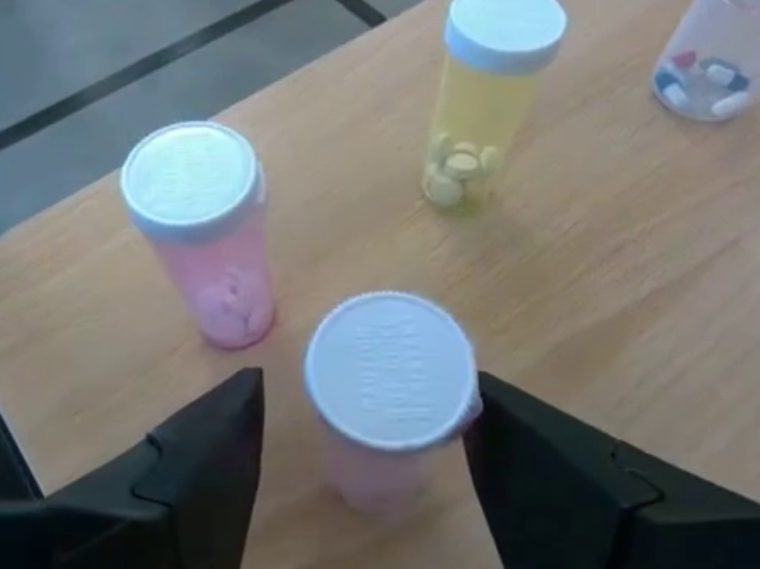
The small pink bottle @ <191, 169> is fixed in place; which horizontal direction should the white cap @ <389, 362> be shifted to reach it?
left
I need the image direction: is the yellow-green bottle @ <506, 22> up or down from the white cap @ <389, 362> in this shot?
up
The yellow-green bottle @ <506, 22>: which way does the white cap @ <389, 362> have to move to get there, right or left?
right
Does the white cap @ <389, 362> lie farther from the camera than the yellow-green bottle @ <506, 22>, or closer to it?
closer
